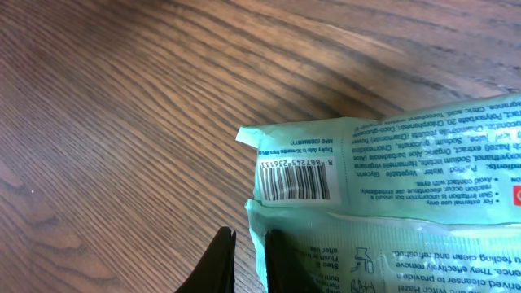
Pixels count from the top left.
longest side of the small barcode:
1 inch
